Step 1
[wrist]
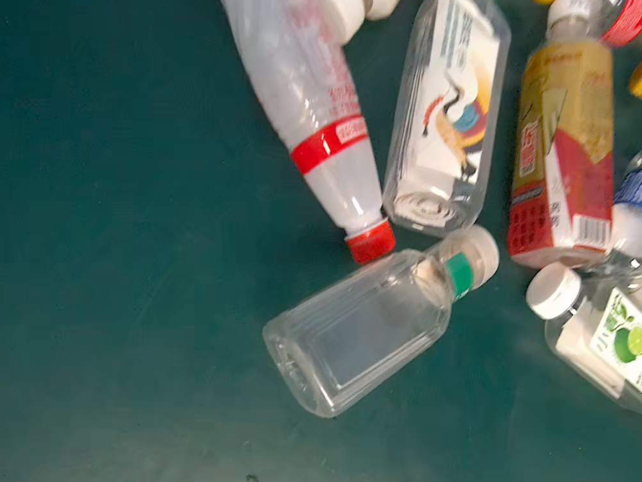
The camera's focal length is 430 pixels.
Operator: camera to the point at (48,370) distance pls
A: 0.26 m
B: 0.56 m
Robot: A: 0.26 m
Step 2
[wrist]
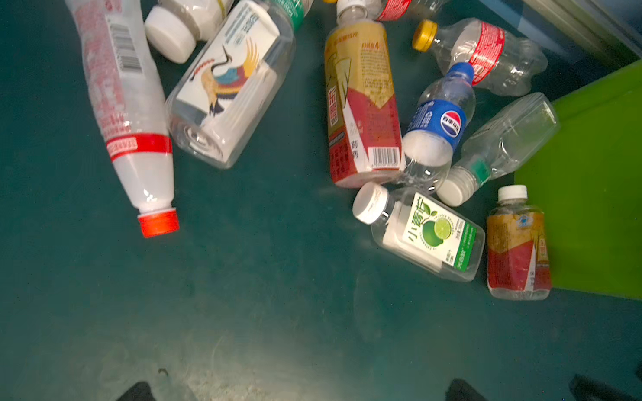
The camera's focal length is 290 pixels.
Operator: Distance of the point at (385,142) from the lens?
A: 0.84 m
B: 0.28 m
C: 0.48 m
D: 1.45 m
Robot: B: 0.28 m
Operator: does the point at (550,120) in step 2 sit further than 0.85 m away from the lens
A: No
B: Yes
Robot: A: No
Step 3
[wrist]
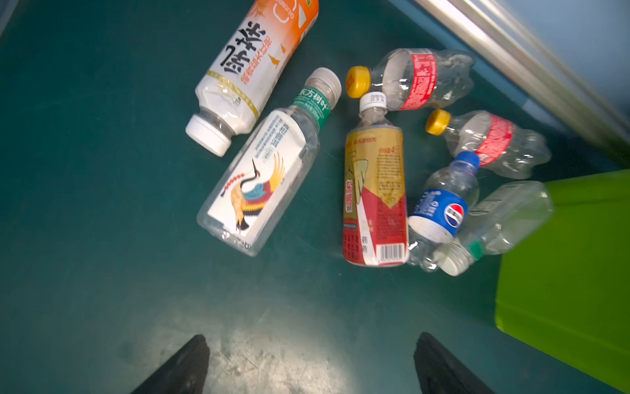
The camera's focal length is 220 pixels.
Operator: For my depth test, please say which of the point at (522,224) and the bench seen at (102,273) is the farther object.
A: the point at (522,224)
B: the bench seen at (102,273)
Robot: A: the point at (522,224)
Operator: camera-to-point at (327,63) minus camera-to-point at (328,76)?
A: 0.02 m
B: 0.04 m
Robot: B: 0.04 m
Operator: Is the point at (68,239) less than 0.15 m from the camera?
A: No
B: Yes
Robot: A: No
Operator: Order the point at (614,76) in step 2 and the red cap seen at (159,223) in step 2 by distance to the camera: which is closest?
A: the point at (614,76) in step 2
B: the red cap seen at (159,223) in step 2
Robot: B: the red cap seen at (159,223) in step 2
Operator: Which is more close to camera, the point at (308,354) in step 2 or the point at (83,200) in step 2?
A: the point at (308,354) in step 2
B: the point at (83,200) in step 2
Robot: B: the point at (83,200) in step 2
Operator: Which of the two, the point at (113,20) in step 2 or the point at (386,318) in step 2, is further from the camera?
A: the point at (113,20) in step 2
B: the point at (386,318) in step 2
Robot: B: the point at (386,318) in step 2
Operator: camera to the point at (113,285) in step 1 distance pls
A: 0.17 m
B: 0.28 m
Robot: B: 0.28 m
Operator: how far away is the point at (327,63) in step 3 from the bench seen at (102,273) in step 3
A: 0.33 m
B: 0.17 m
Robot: A: 0.33 m
